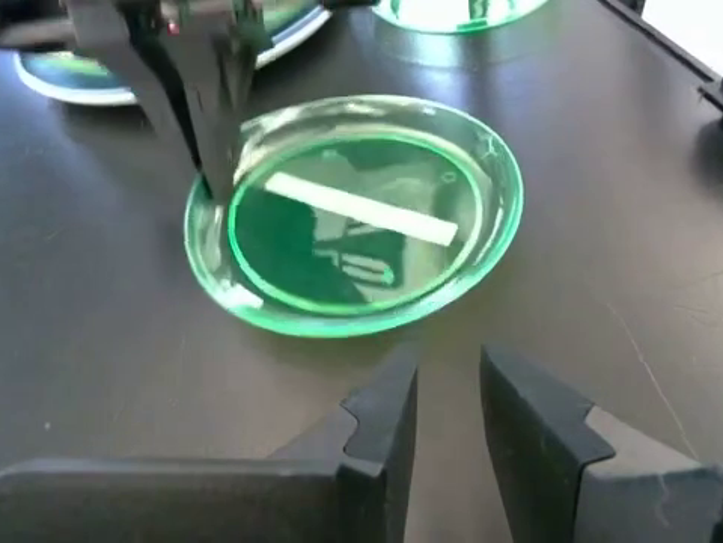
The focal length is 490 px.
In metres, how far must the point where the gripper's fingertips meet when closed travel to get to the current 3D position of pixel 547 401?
0.04

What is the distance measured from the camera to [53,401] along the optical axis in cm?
21.6

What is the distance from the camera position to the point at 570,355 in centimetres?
18.2

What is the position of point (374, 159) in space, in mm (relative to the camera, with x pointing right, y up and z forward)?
(7, 59, 259)

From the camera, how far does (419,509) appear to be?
16.0 cm

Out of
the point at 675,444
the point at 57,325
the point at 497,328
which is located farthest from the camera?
the point at 57,325

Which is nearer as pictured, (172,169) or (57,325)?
(57,325)

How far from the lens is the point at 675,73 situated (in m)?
0.28

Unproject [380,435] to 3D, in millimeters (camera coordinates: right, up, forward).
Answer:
(3, -21, 64)

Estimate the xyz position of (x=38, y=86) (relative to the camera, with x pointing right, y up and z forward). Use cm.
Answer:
(-23.3, 13.4, 37.1)

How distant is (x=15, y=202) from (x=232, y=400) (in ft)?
0.72

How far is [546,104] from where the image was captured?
280 millimetres

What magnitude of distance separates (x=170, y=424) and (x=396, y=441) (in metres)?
0.16

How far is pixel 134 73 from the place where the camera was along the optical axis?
0.21 m

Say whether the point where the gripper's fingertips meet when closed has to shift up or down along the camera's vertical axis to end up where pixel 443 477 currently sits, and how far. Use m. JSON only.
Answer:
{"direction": "down", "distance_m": 0.050}

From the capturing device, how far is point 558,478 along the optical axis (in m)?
0.06

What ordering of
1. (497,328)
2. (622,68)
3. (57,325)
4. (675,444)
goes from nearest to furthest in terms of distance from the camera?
(675,444) < (497,328) < (57,325) < (622,68)

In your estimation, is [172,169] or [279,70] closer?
[172,169]

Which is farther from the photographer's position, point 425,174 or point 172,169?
point 172,169

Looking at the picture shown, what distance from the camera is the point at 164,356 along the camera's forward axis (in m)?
0.22

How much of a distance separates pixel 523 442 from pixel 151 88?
0.699 ft

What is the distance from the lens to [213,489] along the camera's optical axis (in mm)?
36

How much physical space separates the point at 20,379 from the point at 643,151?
318 mm

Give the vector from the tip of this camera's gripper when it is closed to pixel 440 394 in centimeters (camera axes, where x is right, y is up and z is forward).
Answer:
(1.1, -2.6, 7.5)

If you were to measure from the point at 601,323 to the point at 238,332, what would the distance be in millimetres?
153

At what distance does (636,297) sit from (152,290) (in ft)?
0.73

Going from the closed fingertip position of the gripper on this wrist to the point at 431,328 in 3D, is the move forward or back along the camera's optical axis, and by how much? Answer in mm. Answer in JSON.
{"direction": "forward", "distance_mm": 94}
